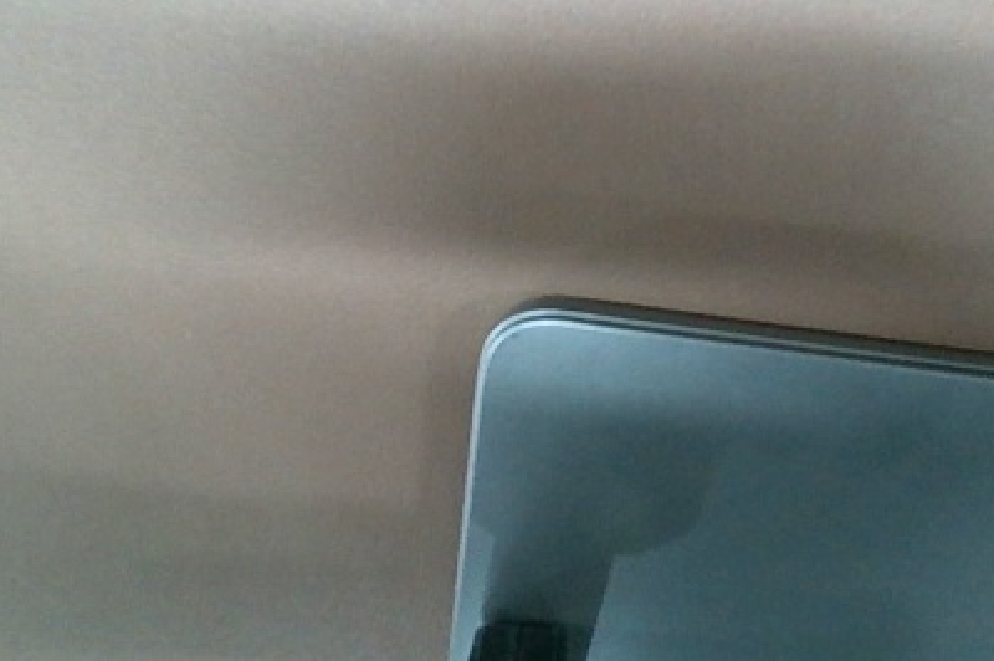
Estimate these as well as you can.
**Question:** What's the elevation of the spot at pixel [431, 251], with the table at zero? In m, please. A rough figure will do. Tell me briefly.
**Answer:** Measured up from the table, the spot at pixel [431, 251] is at 0.00 m.

